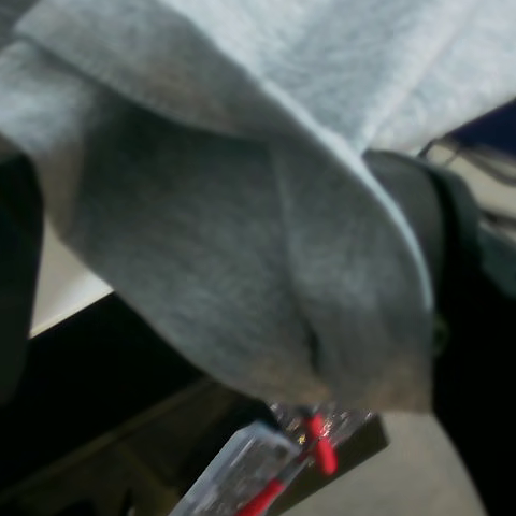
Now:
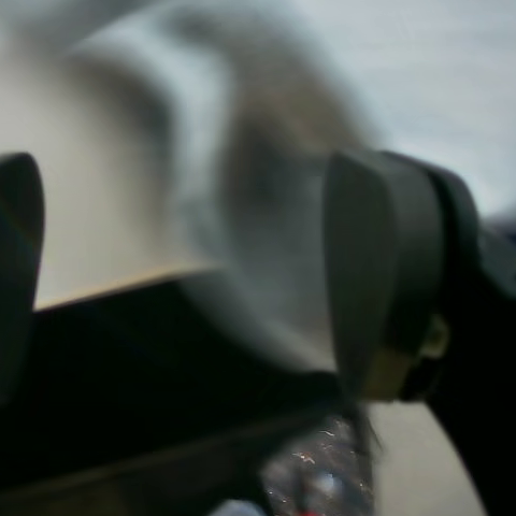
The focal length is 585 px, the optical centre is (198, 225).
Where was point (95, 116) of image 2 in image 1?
out of view
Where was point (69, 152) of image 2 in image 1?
out of view
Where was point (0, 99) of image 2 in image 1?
out of view
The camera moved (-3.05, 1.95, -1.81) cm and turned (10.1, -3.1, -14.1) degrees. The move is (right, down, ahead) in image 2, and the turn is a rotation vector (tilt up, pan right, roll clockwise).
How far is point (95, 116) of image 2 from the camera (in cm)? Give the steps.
Same point in image 1: out of view, so can't triangulate
Depth by eye: about 19.5 cm
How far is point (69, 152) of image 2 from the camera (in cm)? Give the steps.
Same point in image 1: out of view, so can't triangulate
Depth by eye: about 19.5 cm
